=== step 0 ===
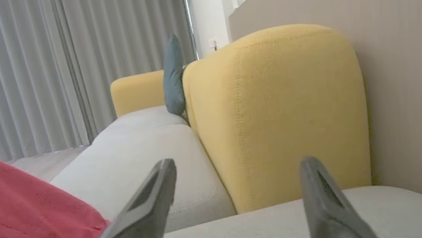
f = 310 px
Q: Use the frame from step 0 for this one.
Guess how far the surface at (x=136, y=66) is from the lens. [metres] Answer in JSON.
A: {"result_m": 3.75}
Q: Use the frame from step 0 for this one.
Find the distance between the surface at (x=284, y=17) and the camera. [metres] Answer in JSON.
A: {"result_m": 1.05}
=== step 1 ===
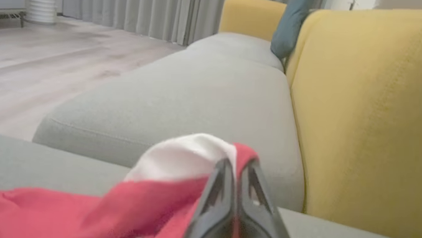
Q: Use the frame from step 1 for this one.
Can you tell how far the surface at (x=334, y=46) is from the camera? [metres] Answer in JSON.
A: {"result_m": 0.79}
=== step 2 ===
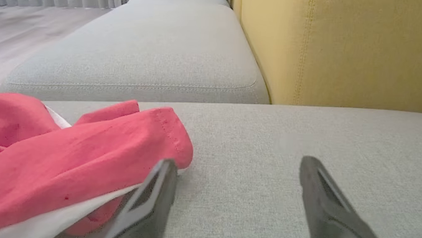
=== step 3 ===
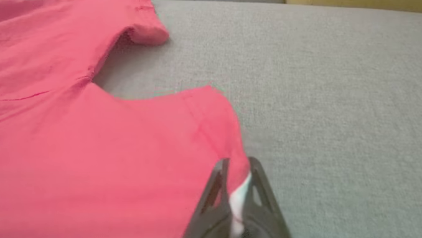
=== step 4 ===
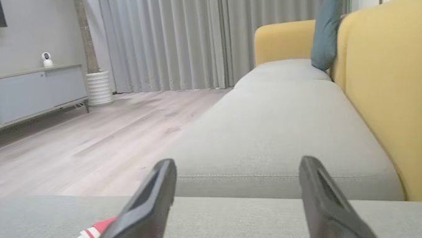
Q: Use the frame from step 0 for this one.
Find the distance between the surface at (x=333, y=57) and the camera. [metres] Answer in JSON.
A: {"result_m": 0.61}
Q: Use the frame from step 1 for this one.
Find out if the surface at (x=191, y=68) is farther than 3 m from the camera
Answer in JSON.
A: {"result": false}
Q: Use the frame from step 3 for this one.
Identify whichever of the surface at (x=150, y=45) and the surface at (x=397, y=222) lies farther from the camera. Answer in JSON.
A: {"result": "surface at (x=150, y=45)"}
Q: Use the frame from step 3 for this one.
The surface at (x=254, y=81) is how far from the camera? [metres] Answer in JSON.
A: {"result_m": 0.27}
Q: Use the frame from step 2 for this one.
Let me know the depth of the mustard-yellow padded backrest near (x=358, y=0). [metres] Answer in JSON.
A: {"result_m": 0.49}
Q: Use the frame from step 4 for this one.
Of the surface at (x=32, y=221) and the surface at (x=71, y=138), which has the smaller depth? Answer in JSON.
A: {"result": "surface at (x=32, y=221)"}
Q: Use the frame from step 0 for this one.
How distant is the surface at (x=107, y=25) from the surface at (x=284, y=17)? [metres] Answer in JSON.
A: {"result_m": 3.05}
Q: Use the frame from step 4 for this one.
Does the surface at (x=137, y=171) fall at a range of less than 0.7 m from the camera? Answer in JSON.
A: {"result": false}
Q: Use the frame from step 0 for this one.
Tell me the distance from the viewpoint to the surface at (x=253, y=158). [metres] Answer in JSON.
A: {"result_m": 0.62}
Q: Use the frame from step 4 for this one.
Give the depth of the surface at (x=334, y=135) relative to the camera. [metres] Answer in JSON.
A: {"result_m": 0.72}
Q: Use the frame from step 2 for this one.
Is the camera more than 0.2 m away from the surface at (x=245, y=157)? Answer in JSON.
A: {"result": true}
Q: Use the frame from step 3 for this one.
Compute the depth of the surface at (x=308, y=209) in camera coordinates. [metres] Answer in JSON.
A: {"result_m": 0.19}
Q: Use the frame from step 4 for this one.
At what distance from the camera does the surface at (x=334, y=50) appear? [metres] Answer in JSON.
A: {"result_m": 1.67}
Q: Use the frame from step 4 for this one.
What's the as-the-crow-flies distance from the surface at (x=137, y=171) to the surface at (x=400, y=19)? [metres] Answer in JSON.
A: {"result_m": 1.29}
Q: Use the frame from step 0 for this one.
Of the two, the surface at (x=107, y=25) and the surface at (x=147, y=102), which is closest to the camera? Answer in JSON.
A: {"result": "surface at (x=147, y=102)"}
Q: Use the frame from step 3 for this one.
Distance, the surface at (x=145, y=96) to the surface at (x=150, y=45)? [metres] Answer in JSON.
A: {"result_m": 0.07}
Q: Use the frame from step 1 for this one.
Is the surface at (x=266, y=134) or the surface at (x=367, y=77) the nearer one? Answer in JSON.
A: {"result": "surface at (x=367, y=77)"}
